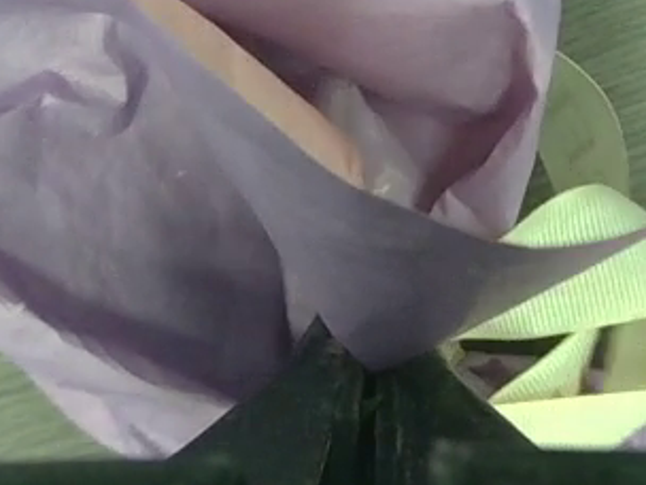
Give the 3D distance separating point (375,269) and point (623,405). Use meters.
Answer: 0.073 meters.
Based on this photo, what's the distance between point (447,196) and point (239,413)? Use meters.
Answer: 0.049 meters.
What margin of depth does point (623,405) have over point (375,269)? Use meters.
Answer: 0.051 meters.
Tell me the distance between the camera and point (632,30). Use meters.
Answer: 0.187 meters.
Point (239,413) further away than point (447,196)? (yes/no)
Answer: No.
Please compare point (275,396) and point (368,141) and say which is nearer to the camera.
Answer: Point (275,396).
